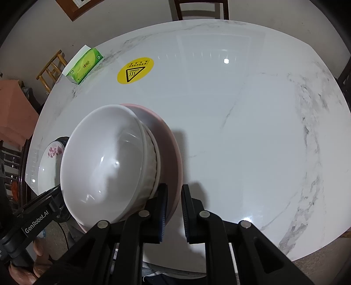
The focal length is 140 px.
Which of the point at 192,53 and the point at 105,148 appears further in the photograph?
the point at 192,53

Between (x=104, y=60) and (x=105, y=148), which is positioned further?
(x=104, y=60)

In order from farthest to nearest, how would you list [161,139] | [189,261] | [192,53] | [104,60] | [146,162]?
[104,60] → [192,53] → [189,261] → [161,139] → [146,162]

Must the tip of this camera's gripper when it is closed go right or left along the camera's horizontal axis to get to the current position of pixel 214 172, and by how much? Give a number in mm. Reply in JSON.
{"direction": "right", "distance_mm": 54}

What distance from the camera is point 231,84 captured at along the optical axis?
0.203 meters

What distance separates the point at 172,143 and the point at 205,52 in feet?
0.861

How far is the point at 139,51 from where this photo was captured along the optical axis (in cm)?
29.7

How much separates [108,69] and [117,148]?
0.310 m

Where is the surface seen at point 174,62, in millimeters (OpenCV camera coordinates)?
(4, -195, 248)

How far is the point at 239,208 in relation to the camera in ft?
0.500

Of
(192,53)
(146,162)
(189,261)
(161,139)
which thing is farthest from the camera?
(192,53)

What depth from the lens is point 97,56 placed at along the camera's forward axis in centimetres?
32.4

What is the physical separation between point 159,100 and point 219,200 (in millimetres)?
188

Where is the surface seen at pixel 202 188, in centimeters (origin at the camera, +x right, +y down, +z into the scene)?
(3.9, 4.8, 17.1)

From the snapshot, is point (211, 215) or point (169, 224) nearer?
point (211, 215)

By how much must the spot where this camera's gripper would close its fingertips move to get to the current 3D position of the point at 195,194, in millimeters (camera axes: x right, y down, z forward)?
(28, 20, 42)

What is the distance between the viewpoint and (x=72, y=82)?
1.180 ft

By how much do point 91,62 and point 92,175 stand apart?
0.422m

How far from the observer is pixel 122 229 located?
68mm

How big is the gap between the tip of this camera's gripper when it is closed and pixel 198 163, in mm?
65

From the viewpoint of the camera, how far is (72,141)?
119 millimetres

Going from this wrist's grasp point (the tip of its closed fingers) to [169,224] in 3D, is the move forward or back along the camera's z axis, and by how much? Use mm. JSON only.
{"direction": "forward", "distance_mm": 37}

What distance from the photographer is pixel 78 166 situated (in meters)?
0.127

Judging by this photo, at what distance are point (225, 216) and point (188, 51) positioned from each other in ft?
1.115

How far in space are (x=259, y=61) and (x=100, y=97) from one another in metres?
0.381

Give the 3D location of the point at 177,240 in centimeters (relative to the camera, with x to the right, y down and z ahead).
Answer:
(0.5, 12.4, 15.9)

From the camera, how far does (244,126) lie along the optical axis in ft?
0.589
